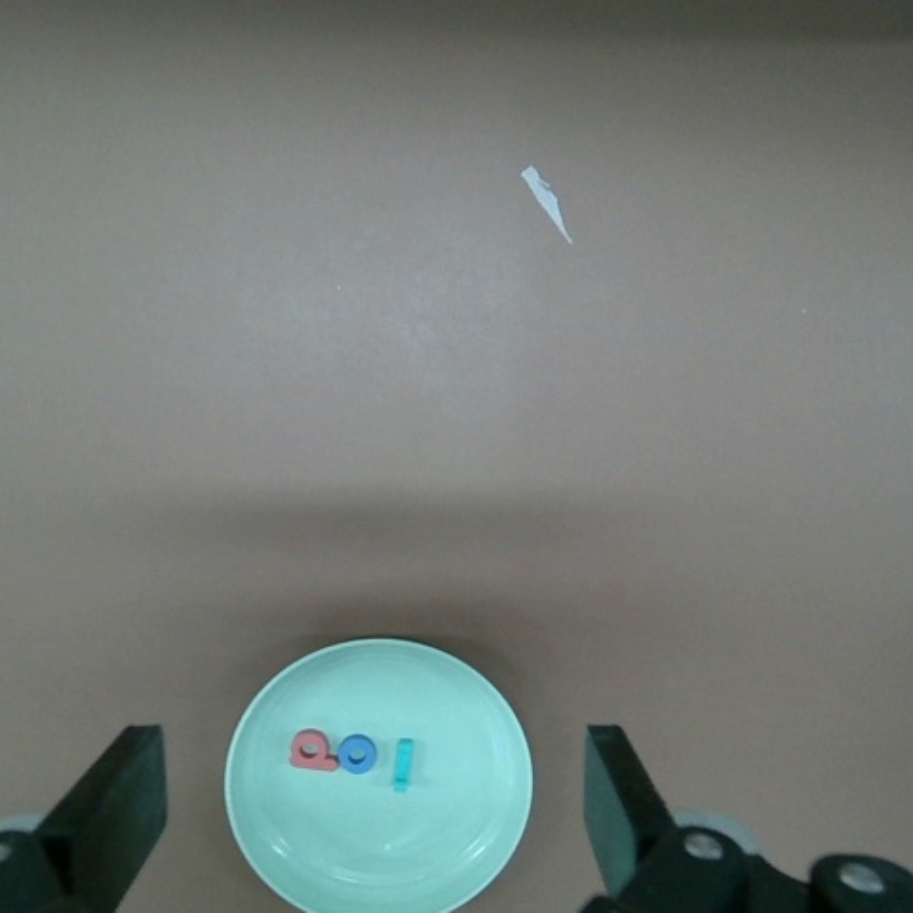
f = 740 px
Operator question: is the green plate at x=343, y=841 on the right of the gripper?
No

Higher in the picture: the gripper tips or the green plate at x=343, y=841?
The gripper tips

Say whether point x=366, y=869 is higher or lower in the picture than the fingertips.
Lower

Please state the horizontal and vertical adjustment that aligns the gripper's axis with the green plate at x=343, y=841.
1.7 inches to the left, then 8.8 inches down

